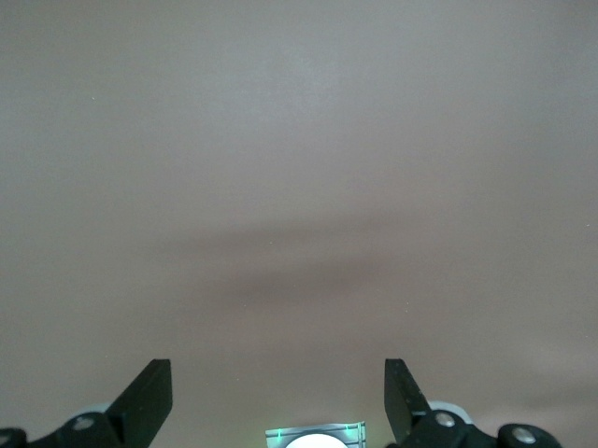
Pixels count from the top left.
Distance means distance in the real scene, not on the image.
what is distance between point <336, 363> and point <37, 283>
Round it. Roughly 0.55 metres in a straight line.
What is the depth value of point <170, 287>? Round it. About 0.63 metres from the camera.
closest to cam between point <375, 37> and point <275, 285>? point <375, 37>
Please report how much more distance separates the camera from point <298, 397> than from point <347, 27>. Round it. Estimated 0.14 metres.
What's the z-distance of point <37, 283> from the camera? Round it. Its depth is about 0.62 metres.
